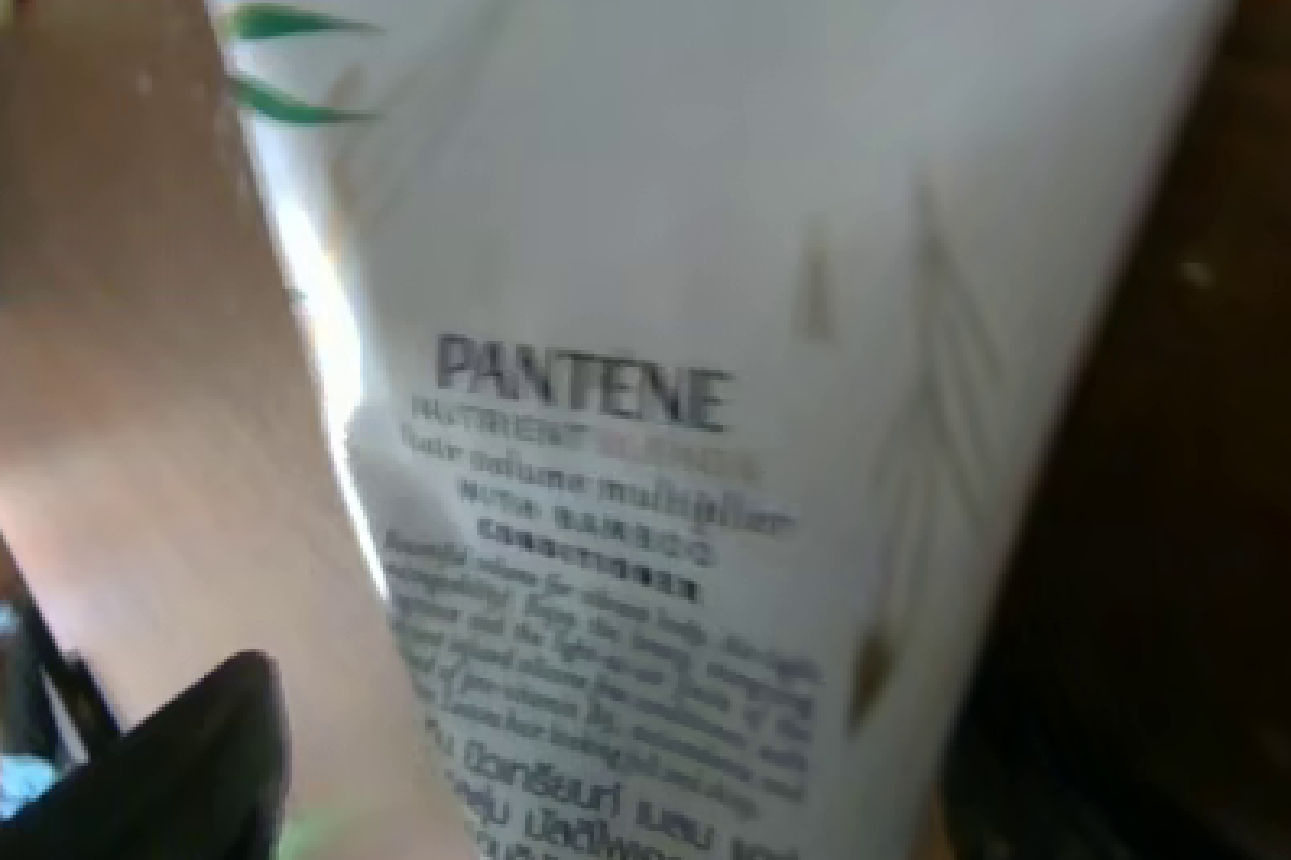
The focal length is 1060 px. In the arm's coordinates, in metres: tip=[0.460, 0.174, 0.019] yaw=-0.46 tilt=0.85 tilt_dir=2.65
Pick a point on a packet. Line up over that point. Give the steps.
Packet: pixel (718, 30)
Where the gripper would land: (607, 710)
Gap right in the image ≈ 0.007 m
Gap up in the image ≈ 0.059 m
Image right, in the arm's axes = (cos(yaw), sin(yaw)) = (cos(-0.46), sin(-0.46)) = (0.896, -0.444)
Image up, in the arm's axes = (-sin(yaw), cos(yaw)) = (0.444, 0.896)
Move = gap right × image right + gap up × image up = 0.007 × (0.896, -0.444) + 0.059 × (0.444, 0.896) = (0.032, 0.050) m
New position = tip + move = (0.460, 0.174) + (0.032, 0.050) = (0.492, 0.224) m
Distance to move = √(0.032² + 0.050²) = 0.059 m
Lined up before the move (within 0.02 m)? 0.059 ≥ 0.02, so no
